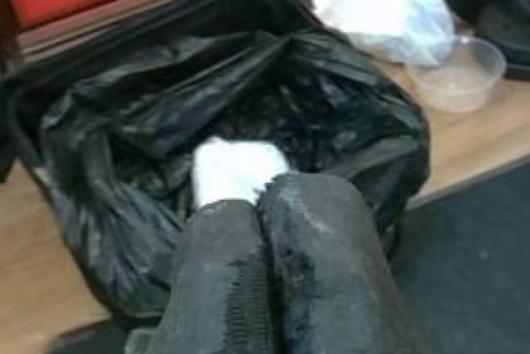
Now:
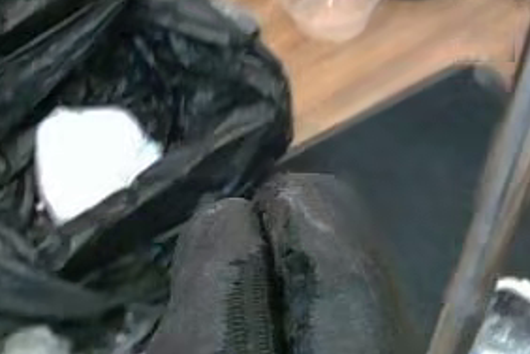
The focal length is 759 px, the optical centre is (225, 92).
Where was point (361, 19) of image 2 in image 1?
[482, 96]
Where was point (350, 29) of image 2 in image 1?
[472, 103]
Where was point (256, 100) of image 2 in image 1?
[401, 133]
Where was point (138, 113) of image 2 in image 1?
[282, 150]
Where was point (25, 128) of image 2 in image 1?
[181, 153]
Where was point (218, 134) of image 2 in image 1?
[368, 157]
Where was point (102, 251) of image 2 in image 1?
hidden
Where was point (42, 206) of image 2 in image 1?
hidden
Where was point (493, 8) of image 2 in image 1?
out of view
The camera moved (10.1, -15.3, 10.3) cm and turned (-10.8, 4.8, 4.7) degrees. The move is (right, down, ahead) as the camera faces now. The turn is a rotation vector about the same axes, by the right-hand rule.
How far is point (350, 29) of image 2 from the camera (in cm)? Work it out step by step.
In image 1: (472, 103)
Lens distortion: small
Without the rotation = (472, 103) rotated by (10.8, -4.8, -4.7) degrees = (401, -58)
Disparity in y = -58 - 29 = -87 px
Pixels from centre = -58 - 92 = -150 px
Depth = (focal length * move down - pixels from centre * move ahead) / disparity = (759 * (-15.3) - (-150) * 10.3) / (-87) = (-11612.7 - (-1545)) / (-87) = -10067.7 / (-87) = 115.7 cm
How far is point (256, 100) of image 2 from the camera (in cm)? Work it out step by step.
In image 1: (401, 133)
Lens distortion: small
Without the rotation = (401, 133) rotated by (10.8, -4.8, -4.7) degrees = (333, -22)
Disparity in y = -22 - 100 = -122 px
Pixels from centre = -22 - 92 = -114 px
Depth = (focal length * move down - pixels from centre * move ahead) / disparity = (759 * (-15.3) - (-114) * 10.3) / (-122) = (-11612.7 - (-1174.2)) / (-122) = -10438.5 / (-122) = 85.6 cm
